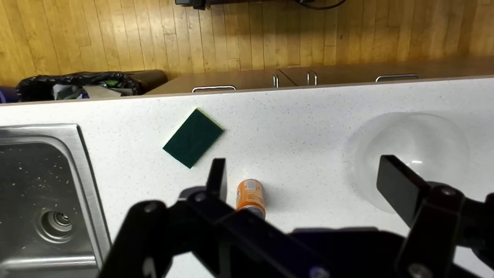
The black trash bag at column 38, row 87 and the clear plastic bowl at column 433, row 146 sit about 140.1 cm from each other.
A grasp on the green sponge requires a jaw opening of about 6.9 cm.
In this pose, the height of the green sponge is 1.6 cm.
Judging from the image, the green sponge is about 11.0 cm long.
